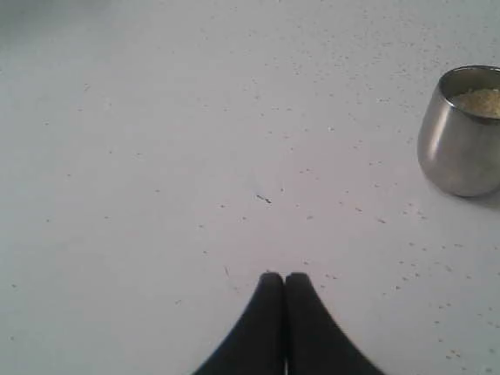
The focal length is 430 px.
Would the hand remain short of the small steel cup at (471, 154) following a 3.1 in forward move along its axis?
=> Yes
Is the small steel cup at (471, 154) rightward of where the gripper currently is?
=> Yes
